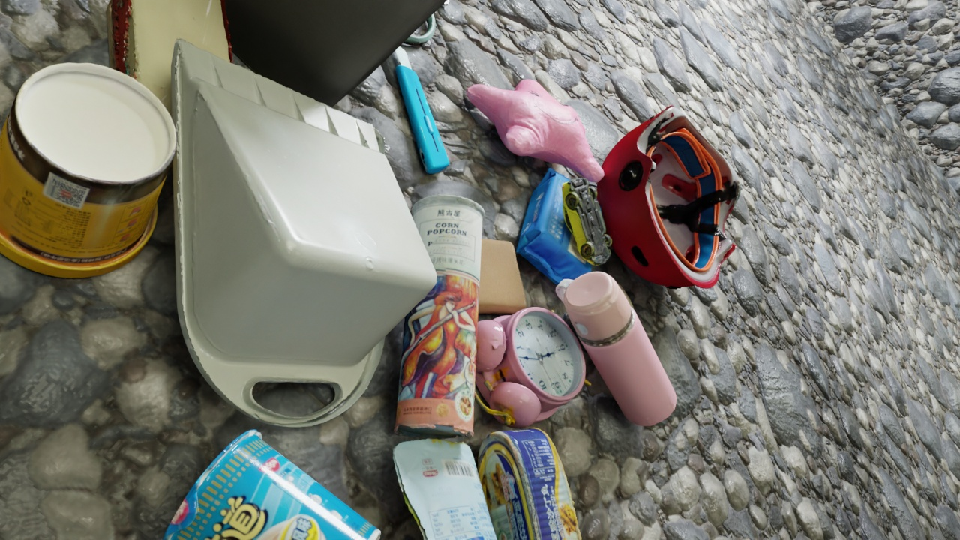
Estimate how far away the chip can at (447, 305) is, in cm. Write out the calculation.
Edge pixels: (452, 195), (434, 436)
Actual size across the view ≈ 22.1 cm
Size in pixels = √((452 − 434)² + (436 − 195)²) = 242 px
Focal length ≈ 690 px
Depth = focal length × actual size / size in pixels = 690 × 22.1 / 242 = 63.0 cm
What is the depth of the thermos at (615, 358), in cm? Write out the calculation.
Edge pixels: (582, 274), (657, 424)
Actual size across the view ≈ 18.3 cm
Size in pixels = √((657 − 582)² + (424 − 274)²) = 168 px
Depth = focal length × actual size / size in pixels = 690 × 18.3 / 168 = 75.2 cm
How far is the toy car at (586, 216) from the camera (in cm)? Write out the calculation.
Edge pixels: (573, 178), (598, 265)
Actual size across the view ≈ 10.6 cm
Size in pixels = √((598 − 573)² + (265 − 178)²) = 91 px
Depth = focal length × actual size / size in pixels = 690 × 10.6 / 91 = 80.4 cm
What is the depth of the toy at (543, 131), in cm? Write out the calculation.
Edge pixels: (473, 84), (601, 179)
Actual size across the view ≈ 20.6 cm
Size in pixels = √((601 − 473)² + (179 − 84)²) = 159 px
Depth = focal length × actual size / size in pixels = 690 × 20.6 / 159 = 89.4 cm
